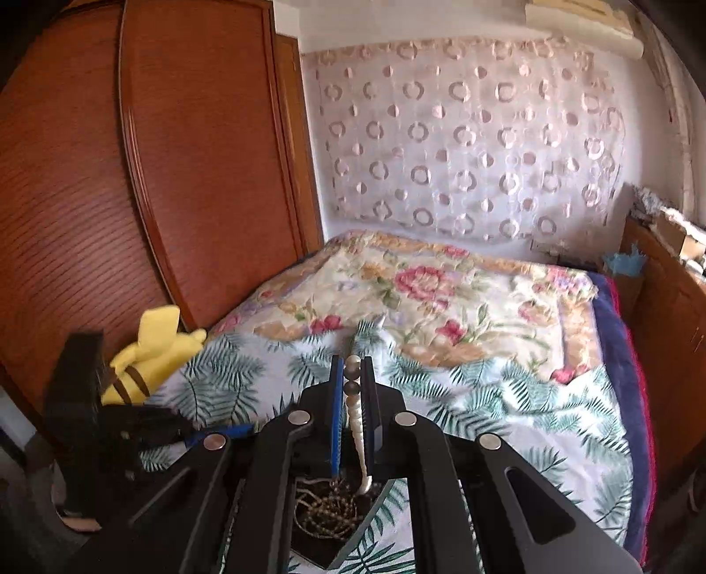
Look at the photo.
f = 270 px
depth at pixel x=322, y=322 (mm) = 904
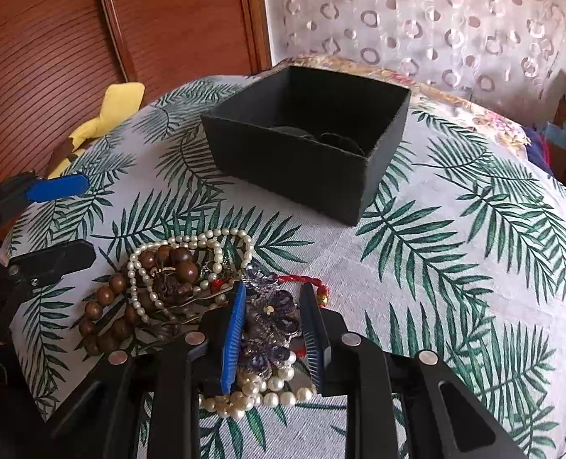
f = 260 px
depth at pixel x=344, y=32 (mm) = 1528
